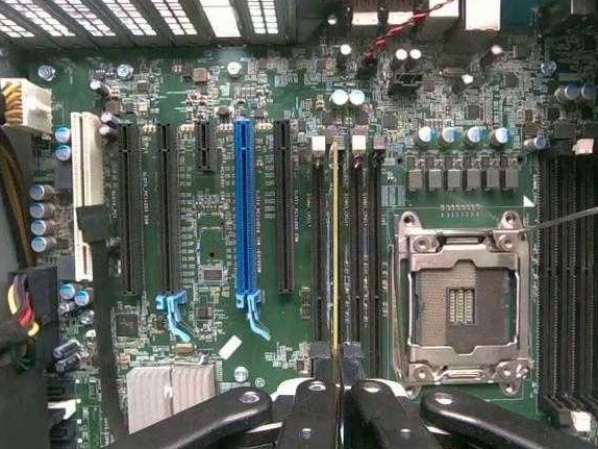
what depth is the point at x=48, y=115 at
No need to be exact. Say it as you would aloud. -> twenty-two centimetres
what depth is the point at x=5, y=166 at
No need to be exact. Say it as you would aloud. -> twenty centimetres
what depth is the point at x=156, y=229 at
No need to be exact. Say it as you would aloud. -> twenty-two centimetres
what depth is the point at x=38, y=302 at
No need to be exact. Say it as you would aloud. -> twenty centimetres
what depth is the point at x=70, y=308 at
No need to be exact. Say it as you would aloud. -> twenty-two centimetres
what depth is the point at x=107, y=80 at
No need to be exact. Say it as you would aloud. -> twenty-two centimetres
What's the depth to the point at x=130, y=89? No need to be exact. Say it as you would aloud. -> twenty-two centimetres
